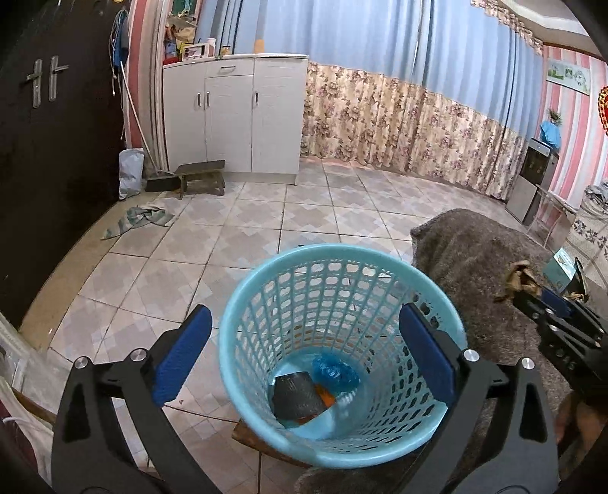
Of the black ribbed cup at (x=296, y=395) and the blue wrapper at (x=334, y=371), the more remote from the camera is the blue wrapper.
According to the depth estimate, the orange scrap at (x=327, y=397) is three hundred seventeen millimetres from the camera.
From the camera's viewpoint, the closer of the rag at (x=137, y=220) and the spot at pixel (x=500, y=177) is the rag at (x=137, y=220).
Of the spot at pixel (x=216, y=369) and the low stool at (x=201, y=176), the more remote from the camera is the low stool at (x=201, y=176).
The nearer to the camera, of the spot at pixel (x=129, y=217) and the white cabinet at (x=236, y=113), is the spot at pixel (x=129, y=217).
